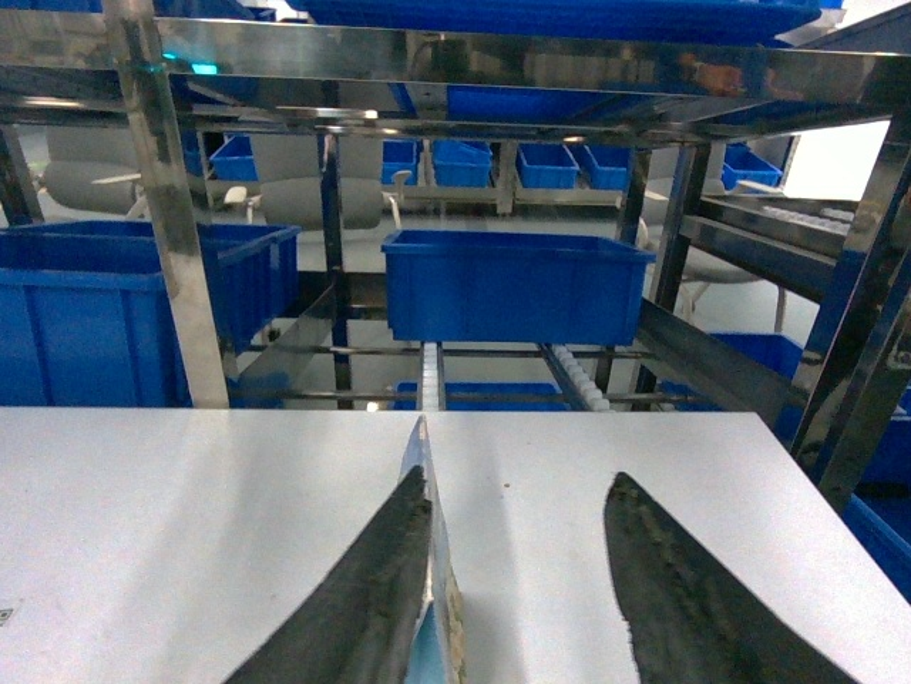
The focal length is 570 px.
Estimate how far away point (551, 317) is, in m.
0.985
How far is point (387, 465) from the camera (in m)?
0.510
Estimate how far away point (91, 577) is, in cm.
39.6
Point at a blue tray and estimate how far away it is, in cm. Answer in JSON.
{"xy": [463, 285], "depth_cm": 95.8}
